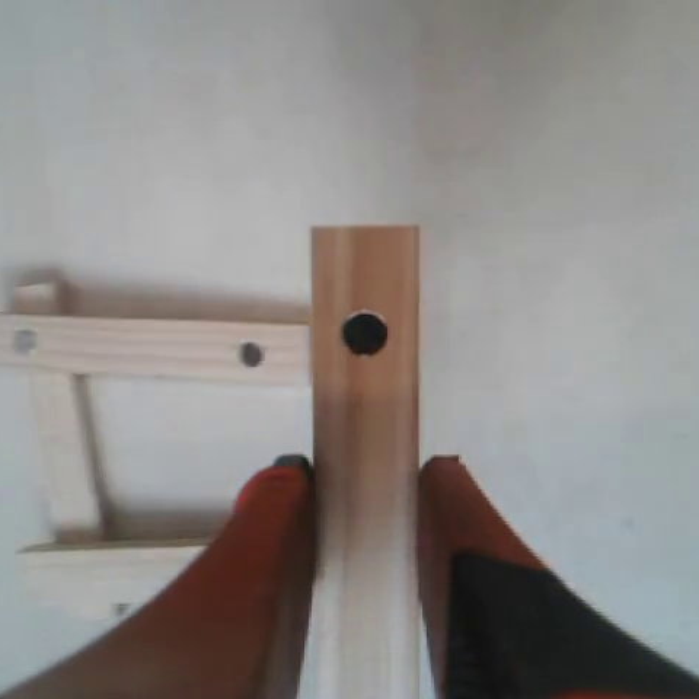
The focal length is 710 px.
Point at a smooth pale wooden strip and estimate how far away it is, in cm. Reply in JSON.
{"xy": [366, 268], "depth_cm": 10.2}
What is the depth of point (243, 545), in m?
0.084
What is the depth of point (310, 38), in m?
0.203
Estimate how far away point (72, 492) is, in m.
0.242
